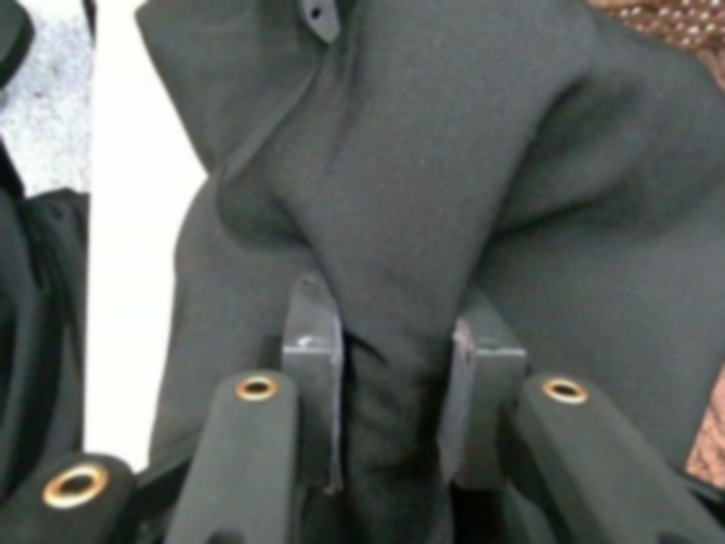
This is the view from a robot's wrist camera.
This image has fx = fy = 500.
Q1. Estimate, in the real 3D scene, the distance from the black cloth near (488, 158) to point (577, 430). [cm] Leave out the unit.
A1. 4.5

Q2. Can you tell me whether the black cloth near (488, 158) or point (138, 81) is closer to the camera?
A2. black cloth near (488, 158)

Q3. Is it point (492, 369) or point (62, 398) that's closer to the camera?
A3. point (492, 369)

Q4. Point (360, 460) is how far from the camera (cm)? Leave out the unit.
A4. 9.3

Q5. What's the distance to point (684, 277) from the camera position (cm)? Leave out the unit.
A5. 12.4

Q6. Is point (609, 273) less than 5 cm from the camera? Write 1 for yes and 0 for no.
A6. 0

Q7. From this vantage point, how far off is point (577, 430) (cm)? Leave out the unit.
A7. 6.6

